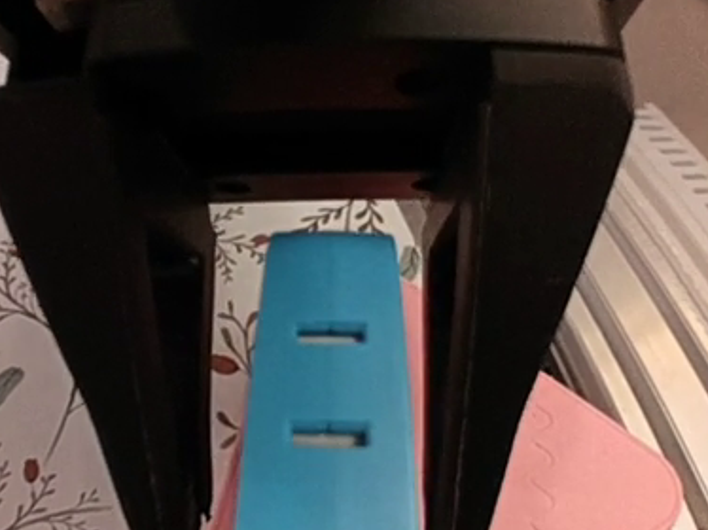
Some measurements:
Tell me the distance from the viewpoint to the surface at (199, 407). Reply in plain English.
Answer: 4.4 inches from the camera.
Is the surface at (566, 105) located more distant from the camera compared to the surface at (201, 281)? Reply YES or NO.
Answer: NO.
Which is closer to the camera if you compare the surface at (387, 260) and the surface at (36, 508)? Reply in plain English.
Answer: The surface at (387, 260) is nearer.
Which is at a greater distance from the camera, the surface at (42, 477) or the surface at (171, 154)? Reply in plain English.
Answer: The surface at (42, 477) is farther.
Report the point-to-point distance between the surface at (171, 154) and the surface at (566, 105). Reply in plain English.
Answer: 2.6 inches or so.
